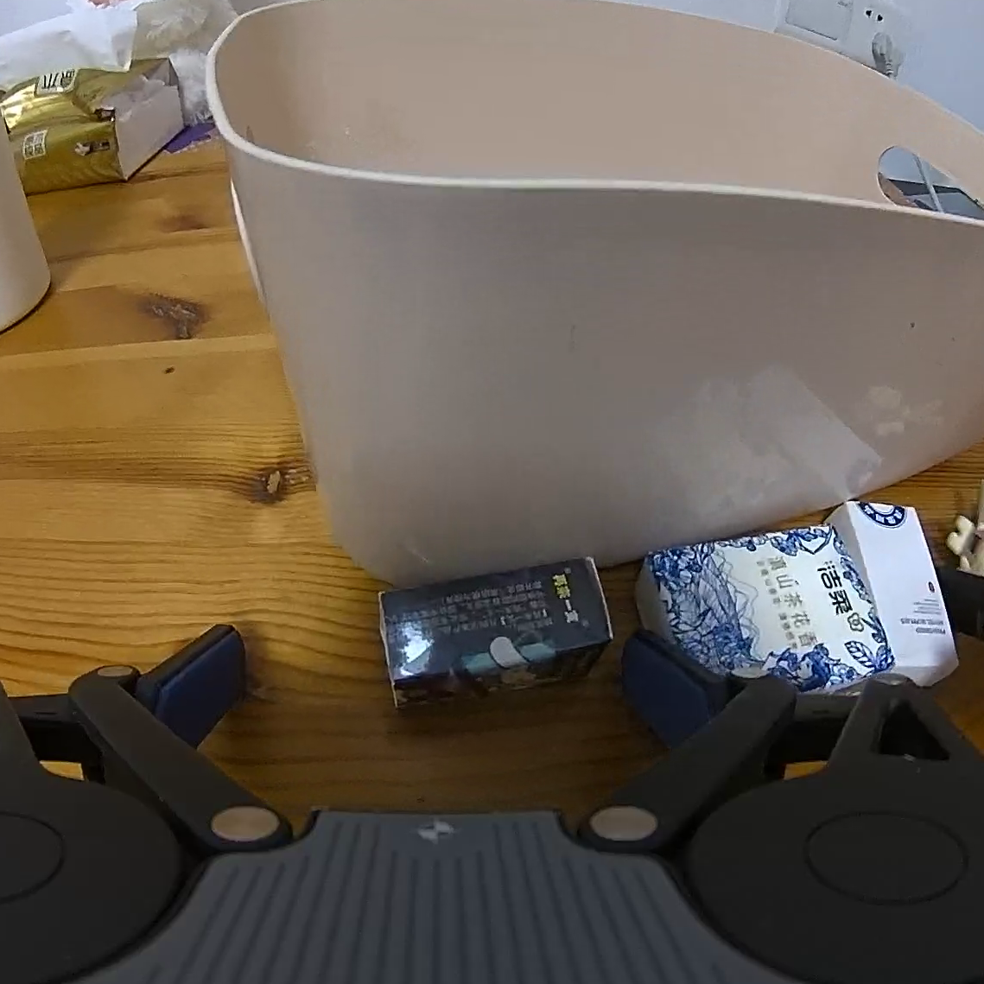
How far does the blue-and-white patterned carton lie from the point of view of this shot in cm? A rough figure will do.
14 centimeters.
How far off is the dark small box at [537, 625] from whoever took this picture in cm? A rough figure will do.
14 centimeters.
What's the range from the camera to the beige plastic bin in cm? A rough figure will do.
8 centimeters.
